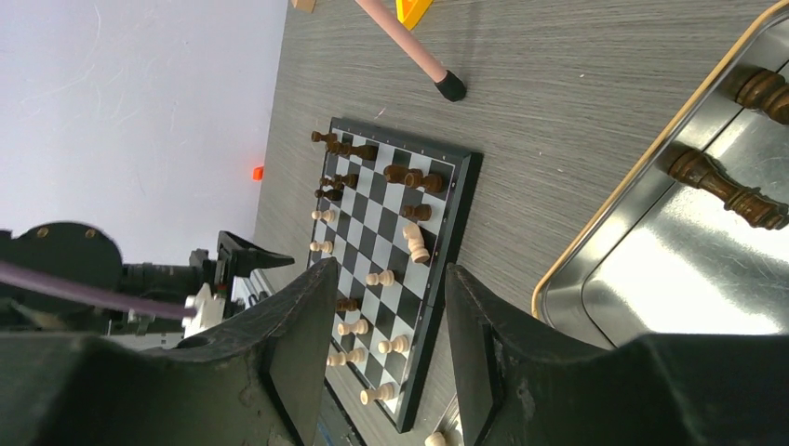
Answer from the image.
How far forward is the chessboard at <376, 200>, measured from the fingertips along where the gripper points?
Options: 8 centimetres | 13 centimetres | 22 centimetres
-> 22 centimetres
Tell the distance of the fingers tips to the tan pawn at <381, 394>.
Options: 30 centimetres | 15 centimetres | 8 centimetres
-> 30 centimetres
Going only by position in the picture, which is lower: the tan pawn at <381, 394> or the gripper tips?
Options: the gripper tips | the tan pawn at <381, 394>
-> the tan pawn at <381, 394>
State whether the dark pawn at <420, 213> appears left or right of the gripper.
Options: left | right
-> right
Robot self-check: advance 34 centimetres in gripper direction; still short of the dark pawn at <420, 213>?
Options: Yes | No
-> No
